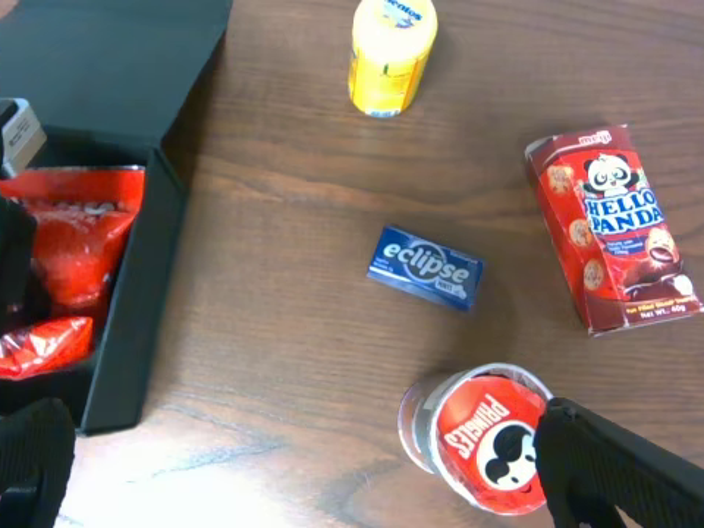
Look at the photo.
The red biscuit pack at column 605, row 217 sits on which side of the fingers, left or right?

right

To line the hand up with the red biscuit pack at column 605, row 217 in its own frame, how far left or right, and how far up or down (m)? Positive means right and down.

(0.207, 0.036)

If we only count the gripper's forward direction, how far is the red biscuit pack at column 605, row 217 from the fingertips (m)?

0.238

